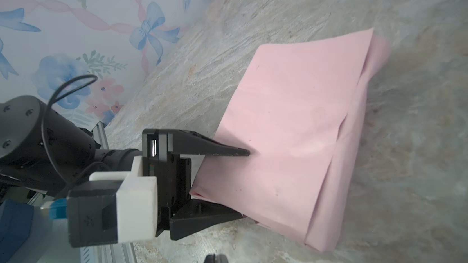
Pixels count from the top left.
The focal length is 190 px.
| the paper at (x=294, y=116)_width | 0.143 meters |
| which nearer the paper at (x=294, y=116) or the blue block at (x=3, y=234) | the paper |
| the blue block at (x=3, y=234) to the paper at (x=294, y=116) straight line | 0.790 meters |
